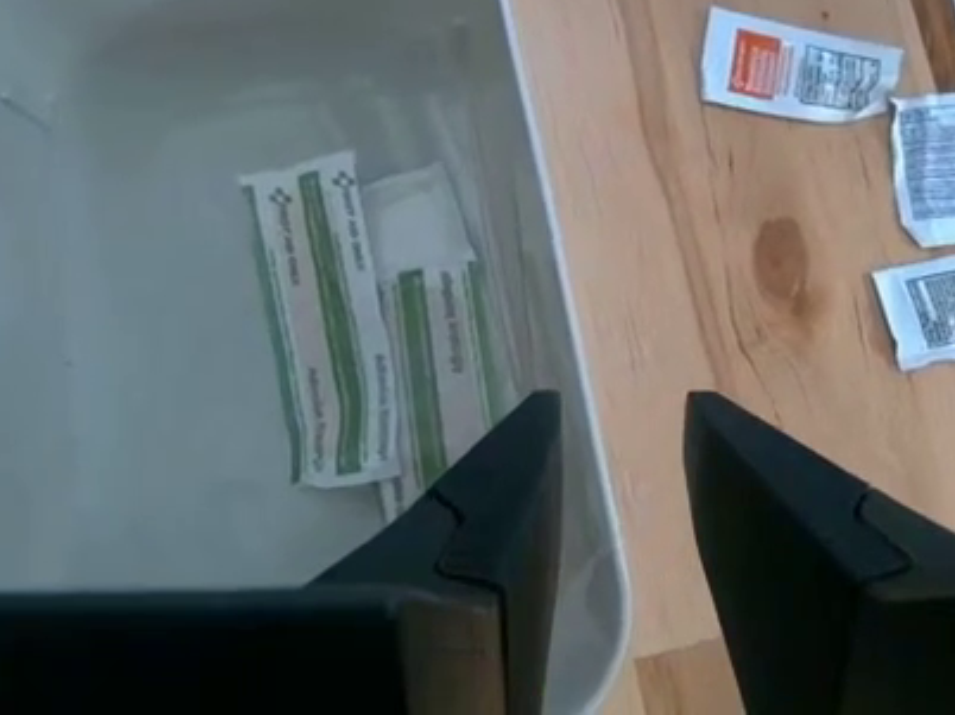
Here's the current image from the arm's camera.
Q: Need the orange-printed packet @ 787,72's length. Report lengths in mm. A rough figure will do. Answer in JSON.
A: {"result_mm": 61}
